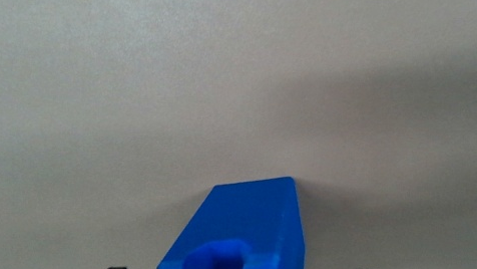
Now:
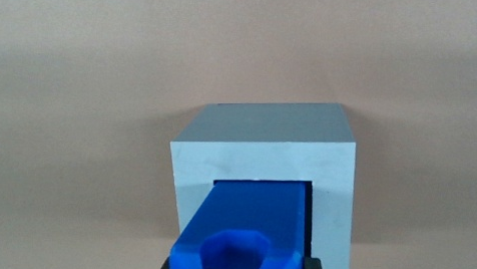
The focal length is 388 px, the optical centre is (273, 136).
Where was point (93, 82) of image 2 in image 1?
out of view
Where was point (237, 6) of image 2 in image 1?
out of view
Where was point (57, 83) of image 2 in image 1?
out of view
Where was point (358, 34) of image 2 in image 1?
out of view
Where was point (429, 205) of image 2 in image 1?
out of view
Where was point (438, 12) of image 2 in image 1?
out of view
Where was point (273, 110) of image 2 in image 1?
out of view
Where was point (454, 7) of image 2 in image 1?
out of view
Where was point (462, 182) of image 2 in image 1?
out of view
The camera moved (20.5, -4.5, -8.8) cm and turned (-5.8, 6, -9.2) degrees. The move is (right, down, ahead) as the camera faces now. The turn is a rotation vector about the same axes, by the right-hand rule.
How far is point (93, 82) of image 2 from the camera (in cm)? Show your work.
Same point in image 1: out of view, so can't triangulate
Depth by eye ~ 26.3 cm
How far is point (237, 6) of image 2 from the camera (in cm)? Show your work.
Same point in image 1: out of view, so can't triangulate
Depth by eye ~ 24.3 cm
